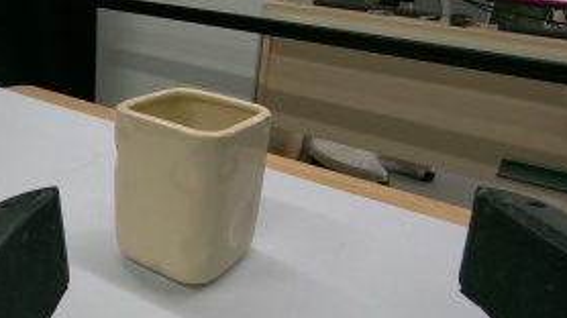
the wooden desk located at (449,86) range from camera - 125.1 cm.
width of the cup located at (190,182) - 9.4 cm.
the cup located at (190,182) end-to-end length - 13.5 cm.
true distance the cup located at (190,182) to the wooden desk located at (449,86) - 122.6 cm.
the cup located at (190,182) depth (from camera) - 24.7 cm.
